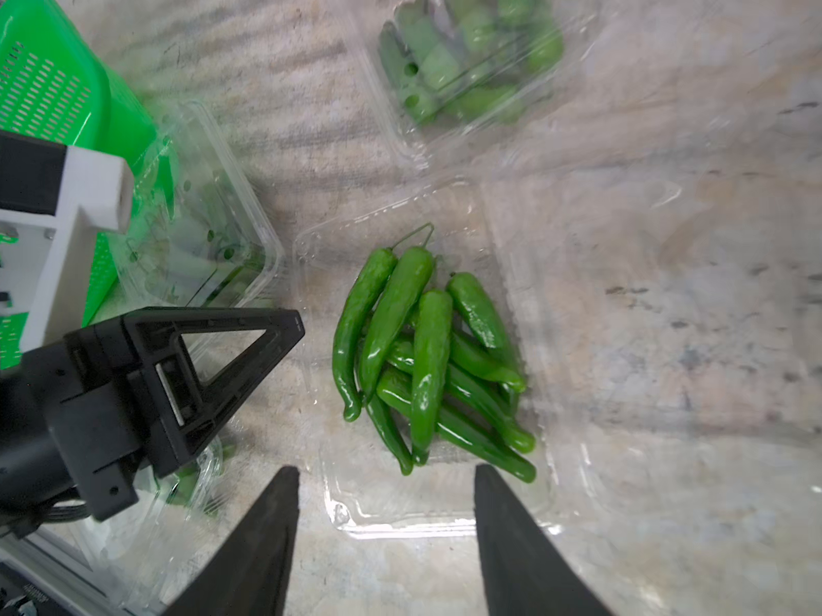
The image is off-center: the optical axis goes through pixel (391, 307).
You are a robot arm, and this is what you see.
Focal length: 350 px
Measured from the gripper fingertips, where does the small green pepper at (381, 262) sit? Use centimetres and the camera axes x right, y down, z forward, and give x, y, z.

(-0.3, -7.0, 12.5)

